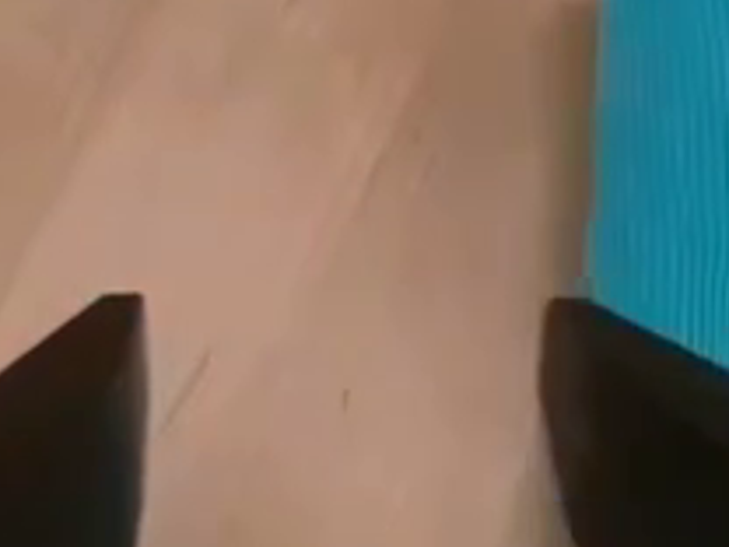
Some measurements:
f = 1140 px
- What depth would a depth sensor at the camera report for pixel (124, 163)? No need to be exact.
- 8 inches.
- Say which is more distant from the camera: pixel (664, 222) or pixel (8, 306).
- Pixel (664, 222).
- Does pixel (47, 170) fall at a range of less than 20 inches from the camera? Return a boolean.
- True
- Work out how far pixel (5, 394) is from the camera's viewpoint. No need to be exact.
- 3 inches.
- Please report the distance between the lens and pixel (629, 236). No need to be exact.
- 8 inches.
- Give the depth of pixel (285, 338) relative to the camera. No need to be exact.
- 8 inches.
